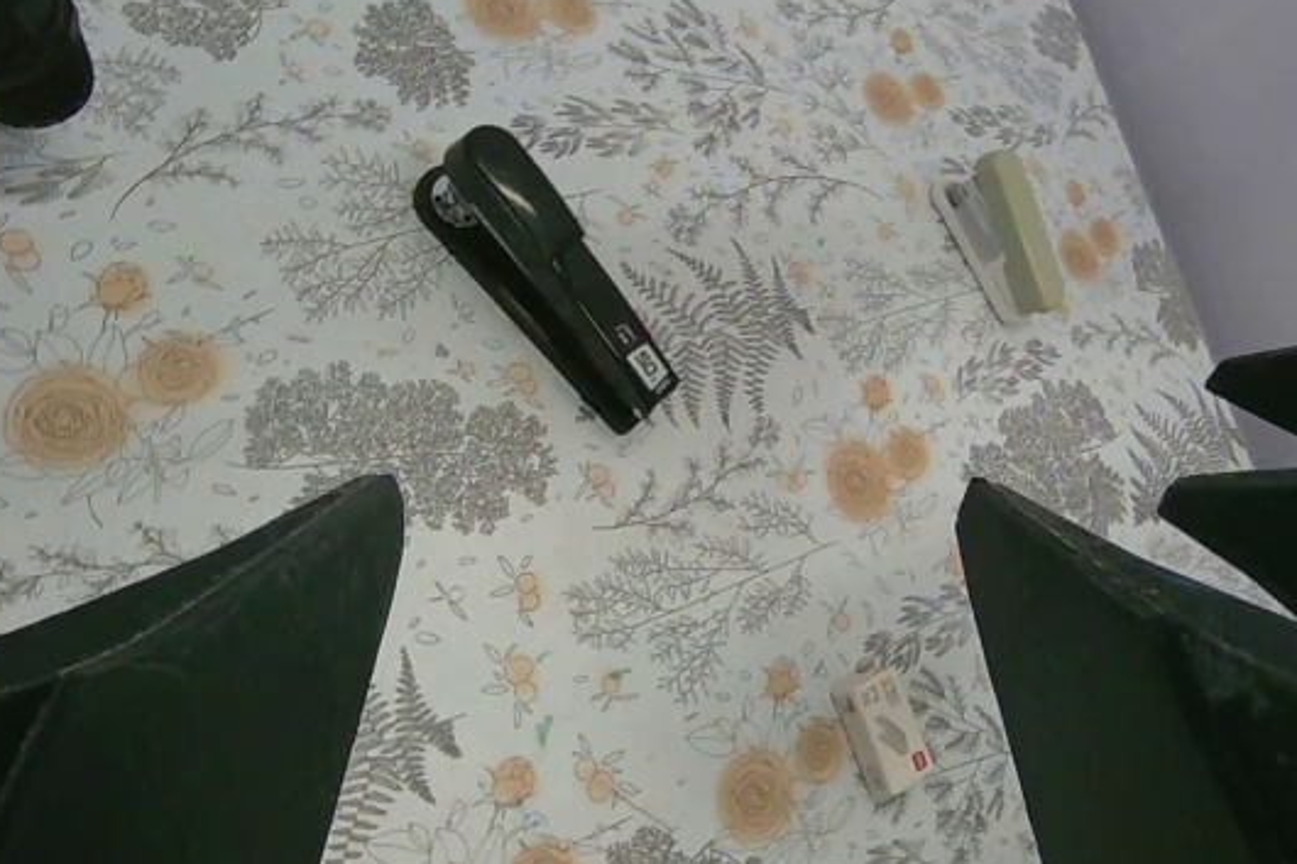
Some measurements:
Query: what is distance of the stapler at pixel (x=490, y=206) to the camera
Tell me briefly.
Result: That's 407mm.
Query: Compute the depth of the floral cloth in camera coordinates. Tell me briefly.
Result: It's roughly 589mm from the lens.
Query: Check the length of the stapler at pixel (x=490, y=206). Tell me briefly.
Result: Estimated 142mm.
